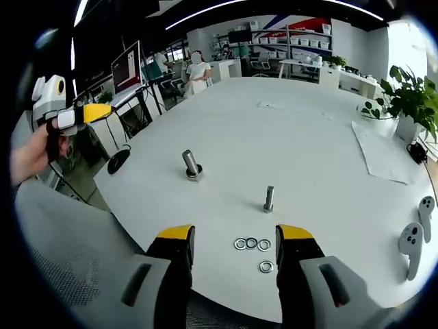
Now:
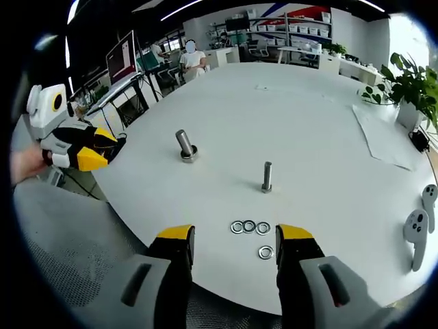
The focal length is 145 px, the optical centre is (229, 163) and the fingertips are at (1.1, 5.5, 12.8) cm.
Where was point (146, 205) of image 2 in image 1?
[151, 219]
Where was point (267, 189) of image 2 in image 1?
[269, 209]
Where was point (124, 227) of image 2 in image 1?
[127, 236]
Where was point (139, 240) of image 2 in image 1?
[141, 249]
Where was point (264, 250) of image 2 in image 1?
[265, 265]
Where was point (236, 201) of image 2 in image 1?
[239, 220]
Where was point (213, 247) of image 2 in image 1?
[217, 261]
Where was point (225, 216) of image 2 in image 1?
[229, 233]
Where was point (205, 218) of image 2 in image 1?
[210, 235]
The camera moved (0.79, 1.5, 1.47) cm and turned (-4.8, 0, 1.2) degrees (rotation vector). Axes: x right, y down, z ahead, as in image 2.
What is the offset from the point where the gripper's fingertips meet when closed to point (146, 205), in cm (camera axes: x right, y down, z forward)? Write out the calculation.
Match in image 1: (151, 219)
Lens distortion: too large to triangulate
Depth ≈ 23.2 cm
Right of the camera ≈ -15.8 cm
Down from the camera ≈ 8.1 cm
Offset = (right, down, depth) − fingertips = (-15.8, 8.1, 23.2) − (1.1, 5.5, 12.8) = (-16.9, 2.6, 10.4) cm
Between the fingers? no
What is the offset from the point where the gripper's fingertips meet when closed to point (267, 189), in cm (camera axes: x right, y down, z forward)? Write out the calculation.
Match in image 1: (269, 209)
Lens distortion: small
Corrected for the turn = (269, 209) rotated by (4.8, 0, -1.2) degrees = (269, 195)
Parallax in y = 195 − 189 = 6 px, too small to triangulate
Depth ≈ 21.3 cm
Right of the camera ≈ 5.8 cm
Down from the camera ≈ 4.0 cm
Offset = (right, down, depth) − fingertips = (5.8, 4.0, 21.3) − (1.1, 5.5, 12.8) = (4.7, -1.5, 8.5) cm
Between the fingers? no
